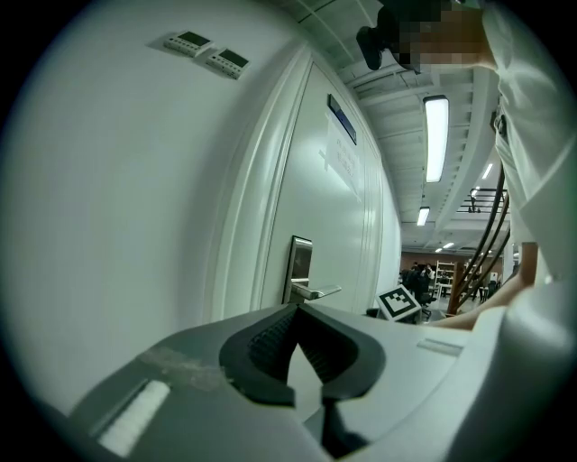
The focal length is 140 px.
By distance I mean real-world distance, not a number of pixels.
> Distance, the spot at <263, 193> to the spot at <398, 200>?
It's about 2.913 metres.
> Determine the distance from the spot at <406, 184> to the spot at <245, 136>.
Estimated: 2.489 metres.
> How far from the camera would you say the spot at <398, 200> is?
Depth: 2.183 metres.
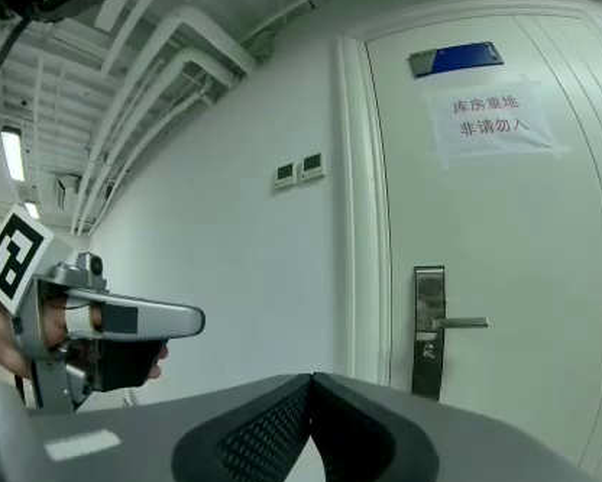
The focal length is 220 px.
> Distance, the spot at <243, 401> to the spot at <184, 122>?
It's about 1.877 metres.
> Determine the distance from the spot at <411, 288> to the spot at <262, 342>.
Estimated: 0.522 metres.
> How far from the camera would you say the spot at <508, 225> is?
Depth: 0.373 metres.
